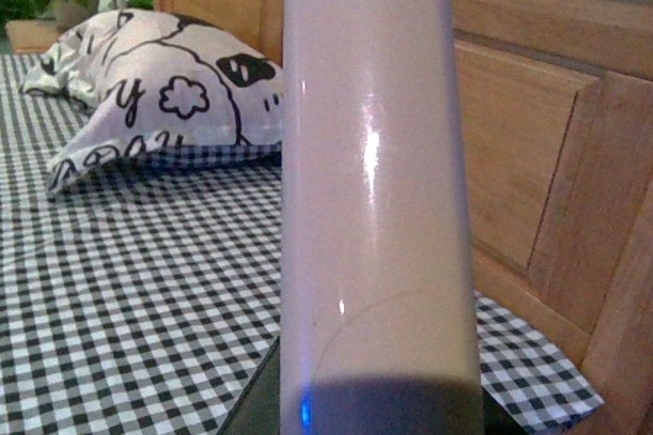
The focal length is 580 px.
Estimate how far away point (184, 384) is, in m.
0.469
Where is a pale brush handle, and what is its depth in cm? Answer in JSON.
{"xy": [373, 146], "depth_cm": 7.5}
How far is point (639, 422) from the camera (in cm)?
49.3
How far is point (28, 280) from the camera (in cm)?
58.6
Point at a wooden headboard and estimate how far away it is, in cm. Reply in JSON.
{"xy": [566, 102], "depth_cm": 53.5}
